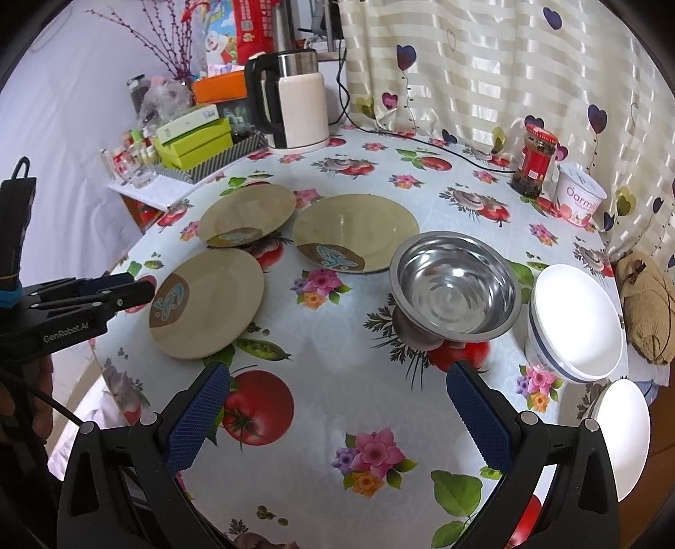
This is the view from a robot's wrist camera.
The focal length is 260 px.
Q1. Point (256, 337) or point (268, 153), which one's closer?
A1. point (256, 337)

Q2. From where the camera is, is point (485, 433) the more distant one compared to point (367, 264)? (yes/no)
A2. no

Q3. How far does the camera sit from point (156, 199)? Give it in centimeters. Roughly is fine. Spell it out.
A3. forty-seven centimetres

Q4. Camera distance of point (322, 403)? Give it in centimeters. Roughly is fine. Spell it out.
A4. twenty centimetres

Q5. Give me the range from the camera to point (288, 273). Give it in centimeters. Roughly is fine. Spell it out.
A5. twenty-eight centimetres

Q6. How far would I have to move to get from point (256, 337) to point (288, 273) in a straight line? Give it in centimeters. Roughly is fine. Spell it out.
A6. eight centimetres

Q7. If I drew a straight line from point (268, 153) to point (485, 433), how long would it be? Give it in centimeters. Roughly is fine. Spell it out.
A7. sixty-two centimetres

